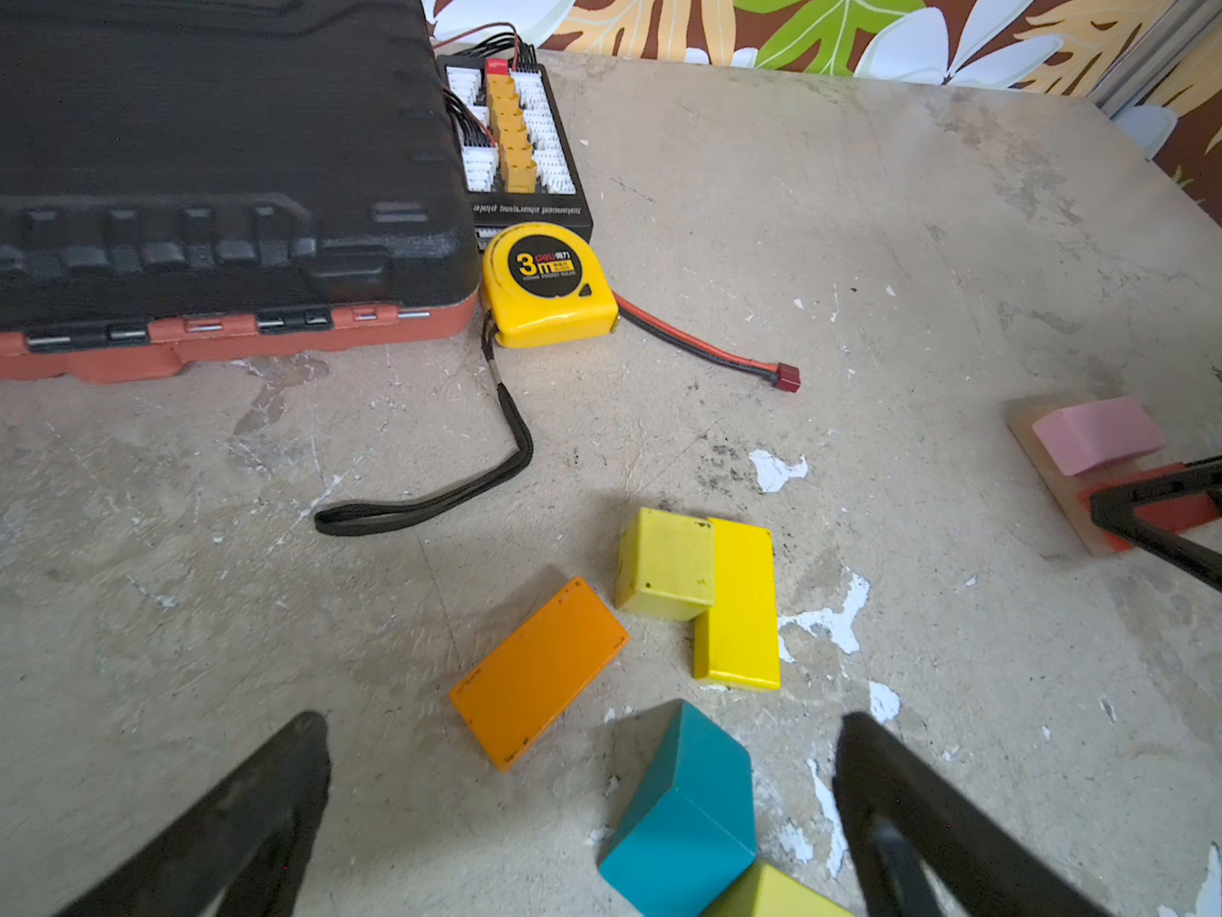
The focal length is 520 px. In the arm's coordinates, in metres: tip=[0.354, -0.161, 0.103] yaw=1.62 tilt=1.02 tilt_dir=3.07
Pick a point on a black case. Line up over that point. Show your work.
Black case: at (128, 159)
Where the gripper would land: (525, 766)
Gap right in the picture ≈ -0.151 m
Gap up in the picture ≈ 0.169 m
Picture right, in the arm's axes = (cos(yaw), sin(yaw)) = (cos(1.62), sin(1.62)) = (-0.049, 0.999)
Picture up, in the arm's axes = (-sin(yaw), cos(yaw)) = (-0.999, -0.049)
Move = gap right * picture right + gap up * picture up = -0.151 * (-0.049, 0.999) + 0.169 * (-0.999, -0.049) = (-0.161, -0.159) m
Target = tip + move = (0.354, -0.161) + (-0.161, -0.159) = (0.193, -0.320) m
Length of the move = sqrt((-0.161)^2 + (-0.159)^2) = 0.226 m
Lined up before moving (within 0.02 m)? 0.226 >= 0.02, so no
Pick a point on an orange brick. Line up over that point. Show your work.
Orange brick: at (538, 670)
Where the gripper would land: (525, 766)
Gap right in the picture ≈ 0.002 m
Gap up in the picture ≈ 0.026 m
Picture right, in the arm's axes = (cos(yaw), sin(yaw)) = (cos(1.62), sin(1.62)) = (-0.049, 0.999)
Picture up, in the arm's axes = (-sin(yaw), cos(yaw)) = (-0.999, -0.049)
Move = gap right * picture right + gap up * picture up = 0.002 * (-0.049, 0.999) + 0.026 * (-0.999, -0.049) = (-0.026, 0.001) m
Target = tip + move = (0.354, -0.161) + (-0.026, 0.001) = (0.328, -0.160) m
Length of the move = sqrt((-0.026)^2 + 0.001^2) = 0.026 m
Lined up before moving (within 0.02 m)? 0.026 >= 0.02, so no
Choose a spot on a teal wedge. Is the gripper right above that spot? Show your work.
Teal wedge: at (680, 803)
Where the gripper would land: (525, 766)
Gap right in the picture ≈ 0.044 m
Gap up in the picture ≈ -0.009 m
Picture right, in the arm's axes = (cos(yaw), sin(yaw)) = (cos(1.62), sin(1.62)) = (-0.049, 0.999)
Picture up, in the arm's axes = (-sin(yaw), cos(yaw)) = (-0.999, -0.049)
Move = gap right * picture right + gap up * picture up = 0.044 * (-0.049, 0.999) + (-0.009) * (-0.999, -0.049) = (0.007, 0.044) m
Target = tip + move = (0.354, -0.161) + (0.007, 0.044) = (0.361, -0.117) m
Length of the move = sqrt(0.007^2 + 0.044^2) = 0.045 m
Lined up (within 0.02 m)? 0.045 >= 0.02, so no
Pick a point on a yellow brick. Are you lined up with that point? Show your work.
Yellow brick: at (737, 604)
Where the gripper would land: (525, 766)
Gap right in the picture ≈ 0.077 m
Gap up in the picture ≈ 0.049 m
Picture right, in the arm's axes = (cos(yaw), sin(yaw)) = (cos(1.62), sin(1.62)) = (-0.049, 0.999)
Picture up, in the arm's axes = (-sin(yaw), cos(yaw)) = (-0.999, -0.049)
Move = gap right * picture right + gap up * picture up = 0.077 * (-0.049, 0.999) + 0.049 * (-0.999, -0.049) = (-0.053, 0.075) m
Target = tip + move = (0.354, -0.161) + (-0.053, 0.075) = (0.301, -0.086) m
Length of the move = sqrt((-0.053)^2 + 0.075^2) = 0.092 m
Lined up (within 0.02 m)? 0.092 >= 0.02, so no
